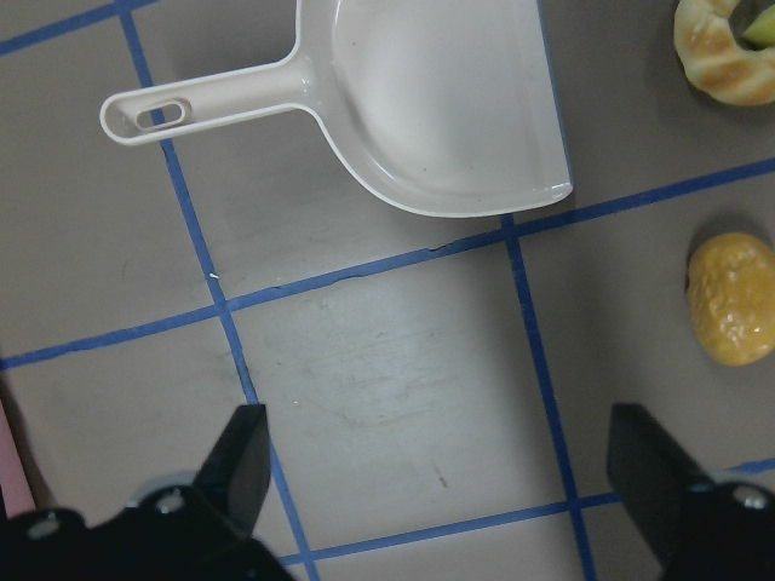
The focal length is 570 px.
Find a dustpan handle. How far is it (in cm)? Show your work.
Pixel: (195, 96)
Edge pixels: (102, 124), (310, 80)
Span in the image = √((310 - 102)² + (124 - 80)²) = 213 px
Real span ≈ 13.0 cm
Depth = focal length × real span / span in the image = 570 × 13.0 / 213 = 34.8 cm
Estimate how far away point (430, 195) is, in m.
0.425
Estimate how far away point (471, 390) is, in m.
0.458
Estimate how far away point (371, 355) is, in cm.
45.8
